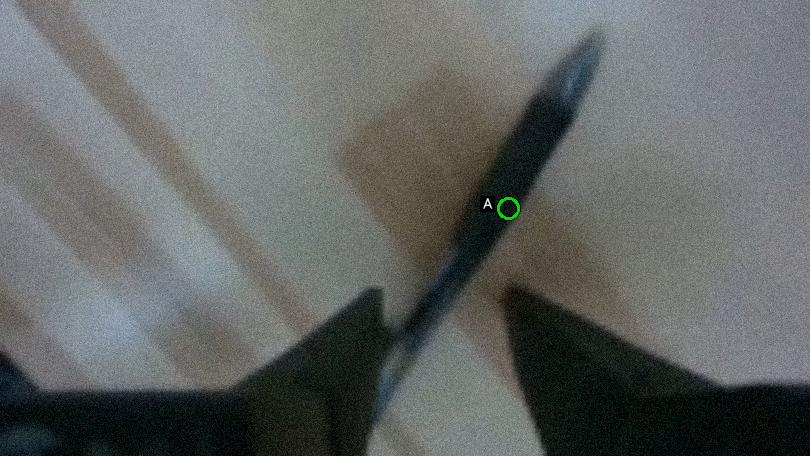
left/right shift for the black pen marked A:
0.014 m right
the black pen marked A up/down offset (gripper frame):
0.025 m up
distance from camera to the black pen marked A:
0.101 m
